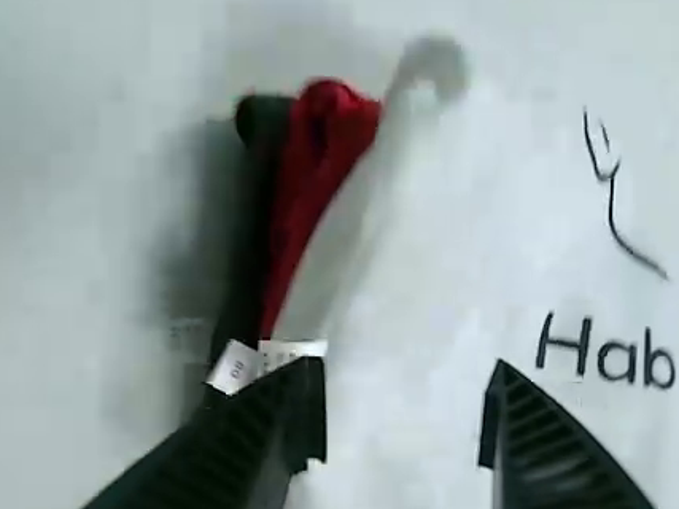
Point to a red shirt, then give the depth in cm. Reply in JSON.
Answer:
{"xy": [323, 137], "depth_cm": 19.7}

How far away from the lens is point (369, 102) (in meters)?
0.191

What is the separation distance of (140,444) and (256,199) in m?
0.079

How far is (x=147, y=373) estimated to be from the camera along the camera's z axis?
0.697 ft

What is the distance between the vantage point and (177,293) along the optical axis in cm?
21.8

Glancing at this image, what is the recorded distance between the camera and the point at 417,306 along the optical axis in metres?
0.185

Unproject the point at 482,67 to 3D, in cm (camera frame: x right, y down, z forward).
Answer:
(5.4, -7.0, 26.9)

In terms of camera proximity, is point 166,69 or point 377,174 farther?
point 166,69

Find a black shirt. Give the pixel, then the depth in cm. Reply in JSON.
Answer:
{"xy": [255, 202], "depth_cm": 20.9}

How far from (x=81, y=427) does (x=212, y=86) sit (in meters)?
0.109

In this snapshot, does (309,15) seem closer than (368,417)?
No

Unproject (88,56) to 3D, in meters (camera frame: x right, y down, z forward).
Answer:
(-0.073, -0.058, 0.216)

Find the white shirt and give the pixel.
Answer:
[528, 233]

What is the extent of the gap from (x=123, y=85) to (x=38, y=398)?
3.69 inches

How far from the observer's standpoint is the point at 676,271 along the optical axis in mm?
298

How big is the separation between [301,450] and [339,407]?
1.98 inches

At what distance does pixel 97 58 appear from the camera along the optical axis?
0.217 metres

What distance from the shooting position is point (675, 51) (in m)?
0.309

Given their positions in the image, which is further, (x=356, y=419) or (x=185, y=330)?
(x=185, y=330)

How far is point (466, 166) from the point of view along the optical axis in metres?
0.185
